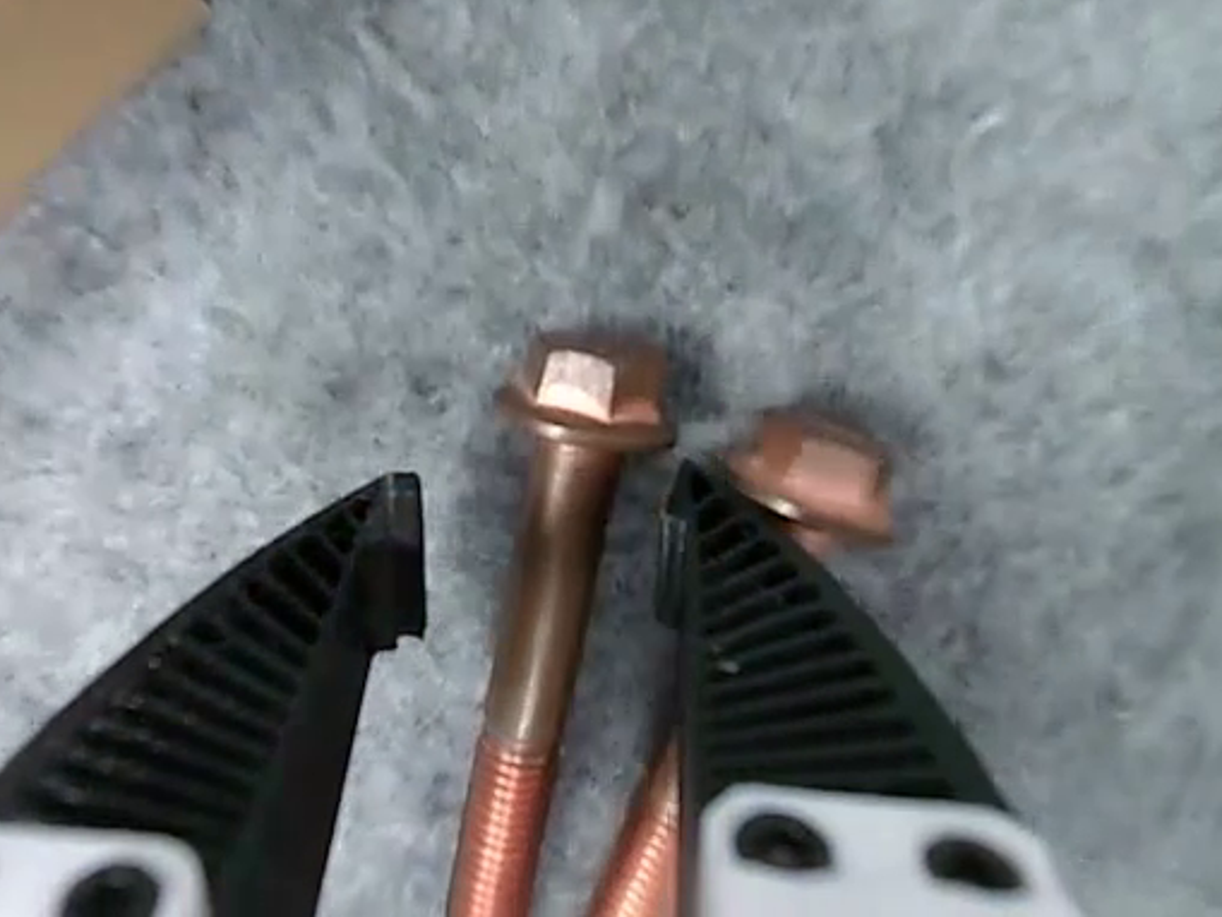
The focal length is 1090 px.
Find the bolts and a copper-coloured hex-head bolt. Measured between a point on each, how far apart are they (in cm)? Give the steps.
Bolts: at (555, 558), depth ≈ 12.5 cm
Copper-coloured hex-head bolt: at (572, 394), depth ≈ 12.1 cm
Gap across the image ≈ 1.9 cm
Depth gap = 12.5 - 12.1 = 0.4 cm
Straight-line distance = √(gap across the image² + depth gap²) = √(1.9² + 0.4²) = 1.9 cm
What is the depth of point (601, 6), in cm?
12.3
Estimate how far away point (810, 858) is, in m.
0.075
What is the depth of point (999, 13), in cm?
11.8
